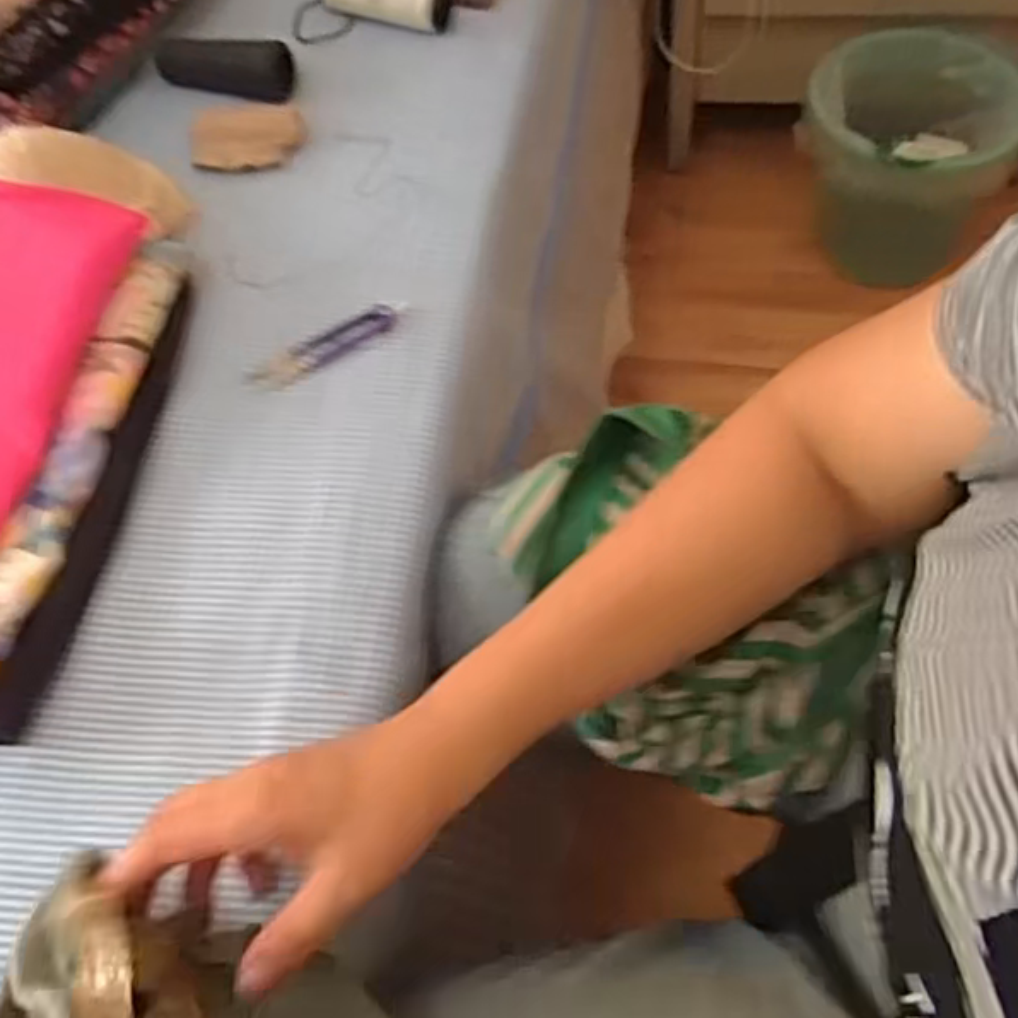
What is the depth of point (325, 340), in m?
0.634
